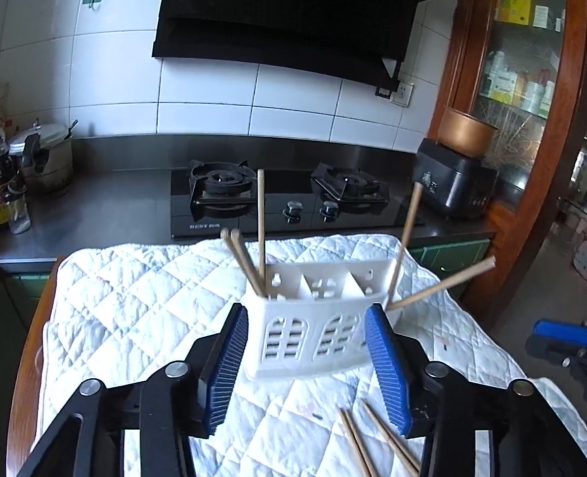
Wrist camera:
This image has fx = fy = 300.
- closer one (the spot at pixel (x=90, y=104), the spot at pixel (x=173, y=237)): the spot at pixel (x=173, y=237)
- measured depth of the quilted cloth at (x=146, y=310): 42 cm
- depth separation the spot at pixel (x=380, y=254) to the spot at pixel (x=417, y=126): 61 cm
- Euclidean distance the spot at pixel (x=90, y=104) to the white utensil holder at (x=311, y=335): 101 cm
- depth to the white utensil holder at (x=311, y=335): 33 cm
